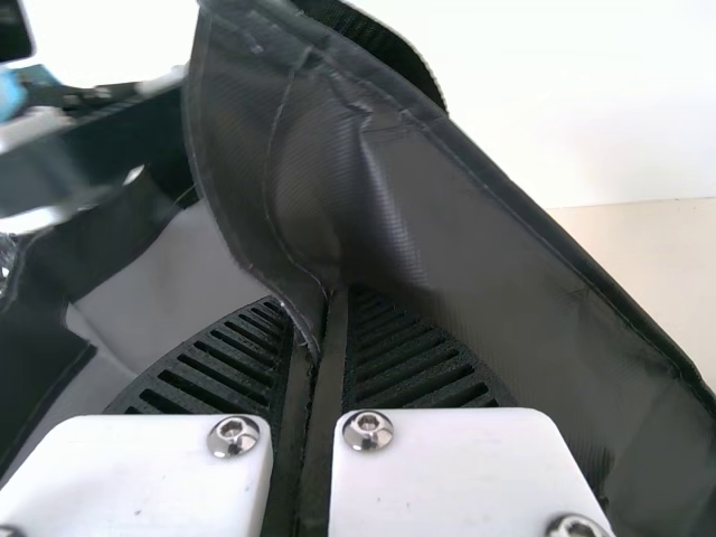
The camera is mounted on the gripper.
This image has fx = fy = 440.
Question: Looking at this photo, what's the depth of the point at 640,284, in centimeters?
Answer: Around 36 centimeters.

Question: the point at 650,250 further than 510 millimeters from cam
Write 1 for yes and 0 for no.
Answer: 0

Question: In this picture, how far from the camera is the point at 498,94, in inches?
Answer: Approximately 14 inches.

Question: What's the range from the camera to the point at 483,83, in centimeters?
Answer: Depth: 35 centimeters.

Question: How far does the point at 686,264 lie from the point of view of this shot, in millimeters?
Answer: The camera is 343 millimeters from the point at 686,264.

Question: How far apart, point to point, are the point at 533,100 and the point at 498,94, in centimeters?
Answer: The distance is about 3 centimeters.

